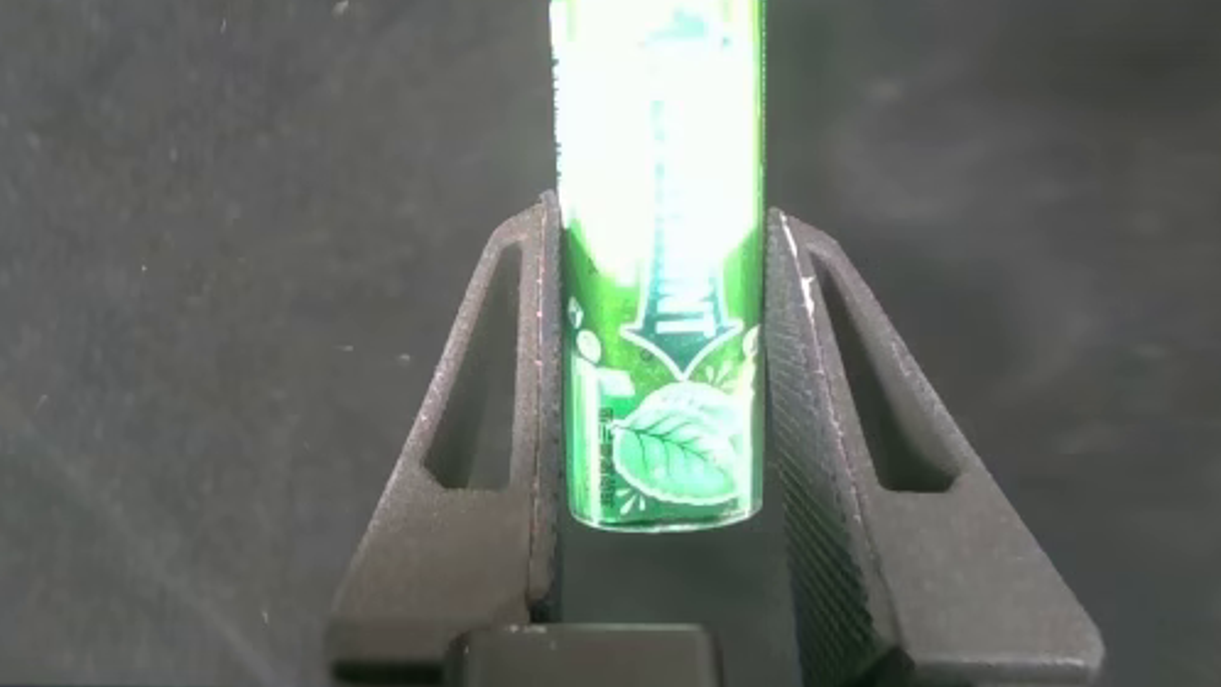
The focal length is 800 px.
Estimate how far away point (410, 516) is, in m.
0.076
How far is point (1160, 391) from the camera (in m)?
0.145
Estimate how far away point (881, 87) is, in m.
0.135
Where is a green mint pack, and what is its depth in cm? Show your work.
Position in the image: (655, 121)
Edge pixels: (567, 250), (763, 250)
Apparent size = 763 - 567 = 196 px
True size ~ 2.7 cm
Distance = focal length * true size / apparent size = 800 * 2.7 / 196 = 11.0 cm
